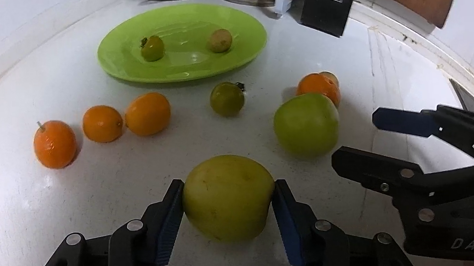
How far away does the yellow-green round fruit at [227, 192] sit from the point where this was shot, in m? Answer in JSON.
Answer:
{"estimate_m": 0.094}
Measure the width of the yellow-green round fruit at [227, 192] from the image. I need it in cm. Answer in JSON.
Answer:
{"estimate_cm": 4.2}
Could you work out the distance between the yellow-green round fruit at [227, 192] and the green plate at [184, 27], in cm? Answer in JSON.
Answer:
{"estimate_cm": 27.6}
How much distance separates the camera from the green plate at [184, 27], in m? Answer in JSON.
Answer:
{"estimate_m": 0.294}
